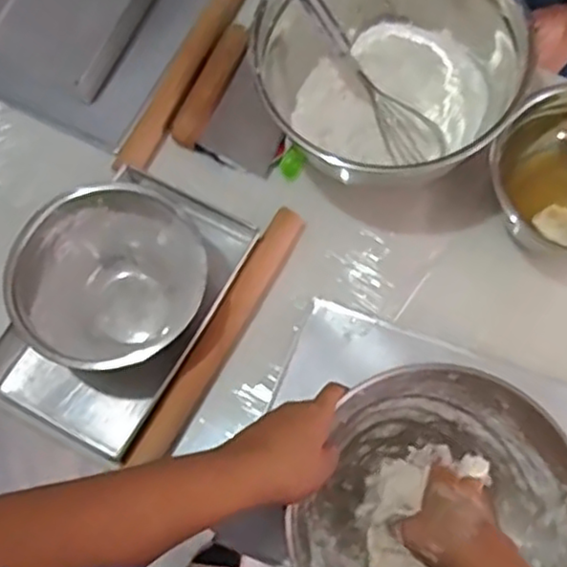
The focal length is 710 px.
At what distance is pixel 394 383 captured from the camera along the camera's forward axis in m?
0.589

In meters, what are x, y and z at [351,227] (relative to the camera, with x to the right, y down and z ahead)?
(0.074, -0.060, 0.767)

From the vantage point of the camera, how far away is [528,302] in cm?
72.7

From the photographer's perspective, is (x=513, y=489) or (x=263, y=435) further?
(x=513, y=489)

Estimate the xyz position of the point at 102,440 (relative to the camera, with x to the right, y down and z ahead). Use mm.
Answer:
(-173, 152, 682)

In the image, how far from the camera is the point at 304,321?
27.92 inches

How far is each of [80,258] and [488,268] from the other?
16.43 inches

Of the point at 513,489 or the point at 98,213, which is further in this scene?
the point at 98,213

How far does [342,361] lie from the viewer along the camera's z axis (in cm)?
68.4

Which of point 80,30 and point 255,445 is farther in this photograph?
point 80,30

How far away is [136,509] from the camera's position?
445 mm

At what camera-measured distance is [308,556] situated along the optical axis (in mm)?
554

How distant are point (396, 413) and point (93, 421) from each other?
293 millimetres

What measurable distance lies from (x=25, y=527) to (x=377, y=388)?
28.9cm

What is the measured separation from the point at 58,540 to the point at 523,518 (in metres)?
0.394

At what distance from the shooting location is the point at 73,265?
27.95 inches

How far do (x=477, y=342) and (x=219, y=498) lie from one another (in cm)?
36.8

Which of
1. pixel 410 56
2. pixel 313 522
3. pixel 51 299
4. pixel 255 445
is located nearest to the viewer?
pixel 255 445

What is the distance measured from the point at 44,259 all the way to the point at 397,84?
16.03 inches

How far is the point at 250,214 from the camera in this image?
717 mm

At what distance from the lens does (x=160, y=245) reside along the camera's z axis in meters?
0.710

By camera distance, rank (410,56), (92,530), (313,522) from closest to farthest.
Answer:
(92,530)
(313,522)
(410,56)

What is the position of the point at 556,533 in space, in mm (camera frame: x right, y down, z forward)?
(230, 210, 571)
